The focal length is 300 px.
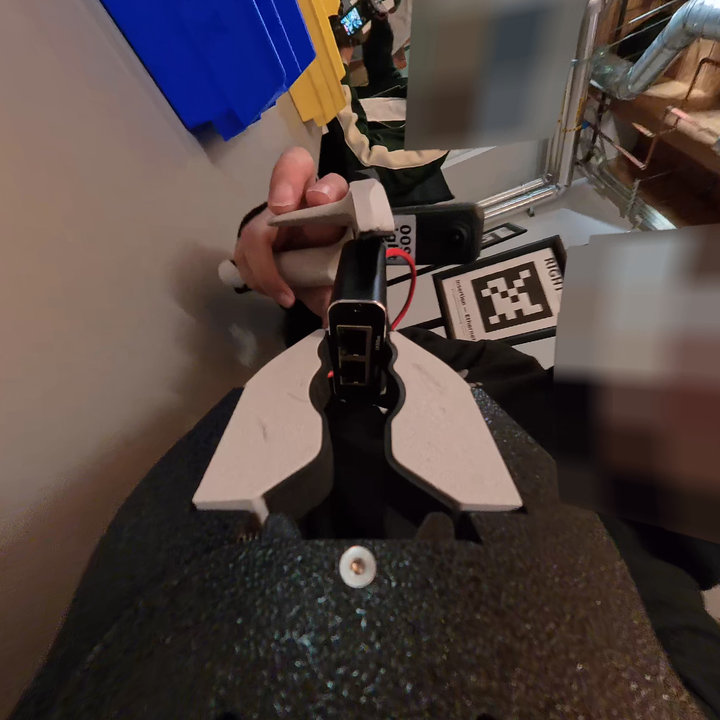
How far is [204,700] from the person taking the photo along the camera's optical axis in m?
0.04

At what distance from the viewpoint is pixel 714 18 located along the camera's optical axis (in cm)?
166.4

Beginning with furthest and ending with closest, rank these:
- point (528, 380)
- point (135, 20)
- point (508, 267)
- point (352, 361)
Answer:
point (508, 267) → point (528, 380) → point (135, 20) → point (352, 361)

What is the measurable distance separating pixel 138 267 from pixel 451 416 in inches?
8.28

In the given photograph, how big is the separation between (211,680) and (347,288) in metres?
0.10

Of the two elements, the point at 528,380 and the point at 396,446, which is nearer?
the point at 396,446

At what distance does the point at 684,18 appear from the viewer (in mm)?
1806

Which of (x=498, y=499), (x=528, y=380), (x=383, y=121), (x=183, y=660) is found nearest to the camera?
(x=183, y=660)

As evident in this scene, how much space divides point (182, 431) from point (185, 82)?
272 millimetres

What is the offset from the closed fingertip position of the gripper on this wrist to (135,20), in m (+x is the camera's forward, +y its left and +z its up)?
(0.074, 0.160, 0.233)

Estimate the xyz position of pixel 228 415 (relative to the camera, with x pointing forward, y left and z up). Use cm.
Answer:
(8.3, 3.6, -1.5)

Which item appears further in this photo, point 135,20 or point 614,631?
point 135,20

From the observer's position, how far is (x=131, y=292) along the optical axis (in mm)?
181

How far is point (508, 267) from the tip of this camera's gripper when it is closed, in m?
0.75

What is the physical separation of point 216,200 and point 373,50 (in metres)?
1.06

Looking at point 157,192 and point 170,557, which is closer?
point 170,557

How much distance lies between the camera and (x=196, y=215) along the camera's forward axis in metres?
0.25

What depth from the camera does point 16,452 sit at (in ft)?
0.39

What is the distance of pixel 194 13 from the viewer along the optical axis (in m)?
0.21

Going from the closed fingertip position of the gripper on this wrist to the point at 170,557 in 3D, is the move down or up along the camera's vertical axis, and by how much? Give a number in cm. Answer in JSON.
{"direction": "down", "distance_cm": 4.6}

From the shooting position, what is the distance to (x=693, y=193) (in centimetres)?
266.2

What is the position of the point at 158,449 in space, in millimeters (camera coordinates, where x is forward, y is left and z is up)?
(174, 116, -51)

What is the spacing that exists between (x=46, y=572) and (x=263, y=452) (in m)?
0.13

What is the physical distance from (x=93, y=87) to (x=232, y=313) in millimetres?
162

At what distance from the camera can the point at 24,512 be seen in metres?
0.12

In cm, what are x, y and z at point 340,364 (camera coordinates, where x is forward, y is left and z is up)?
(12.2, 0.8, -0.2)

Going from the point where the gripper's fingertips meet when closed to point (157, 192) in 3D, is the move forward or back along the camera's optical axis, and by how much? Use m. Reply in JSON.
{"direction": "forward", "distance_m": 0.076}
